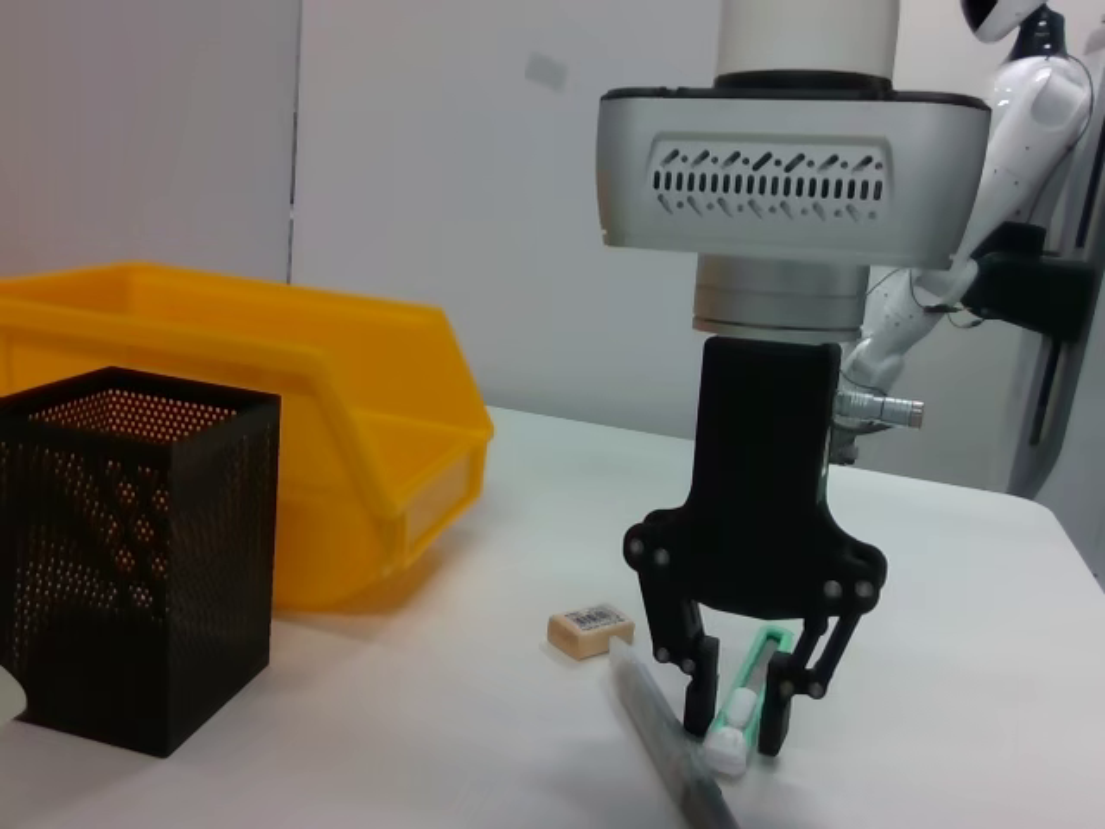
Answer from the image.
Depth estimate for the eraser at column 591, row 627, please. (Unit: inches) A rough figure will do.
approximately 18 inches
what is distance of the small white glue stick at column 731, row 745 to the camera
(Unit: inches) A rough figure will do.
approximately 15 inches
